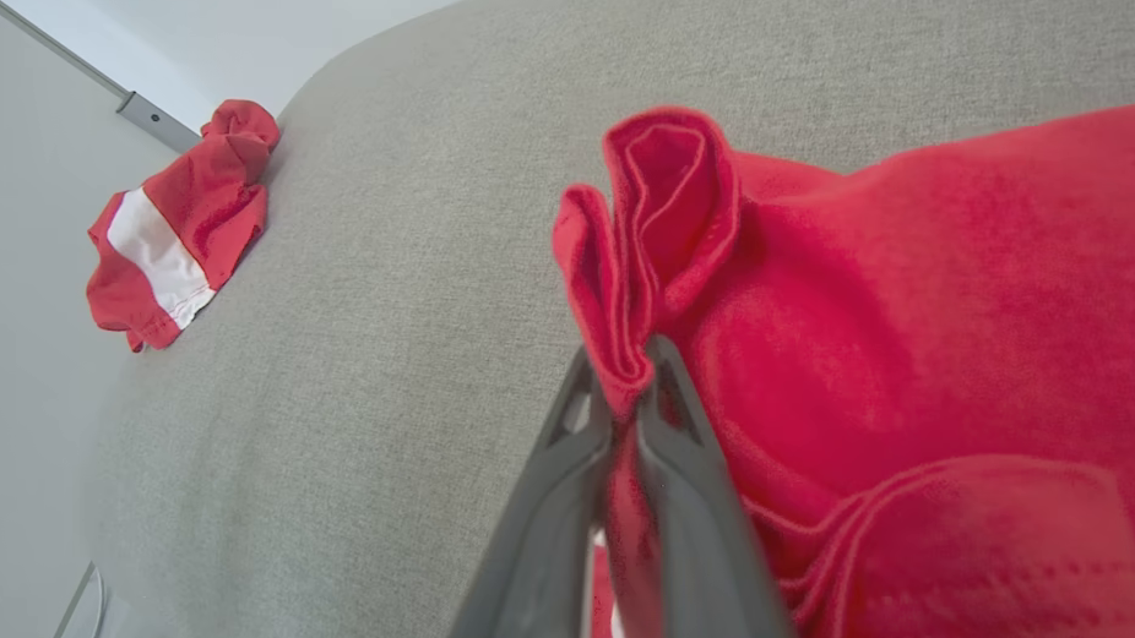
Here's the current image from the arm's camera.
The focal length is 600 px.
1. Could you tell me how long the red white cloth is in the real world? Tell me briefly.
Taking its longest dimension, the red white cloth measures about 21.5 cm.
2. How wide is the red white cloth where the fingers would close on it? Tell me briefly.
The red white cloth is roughly 8.7 cm across.
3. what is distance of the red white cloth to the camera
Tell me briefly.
From where the picture was taken, the red white cloth is about 42.8 cm away.
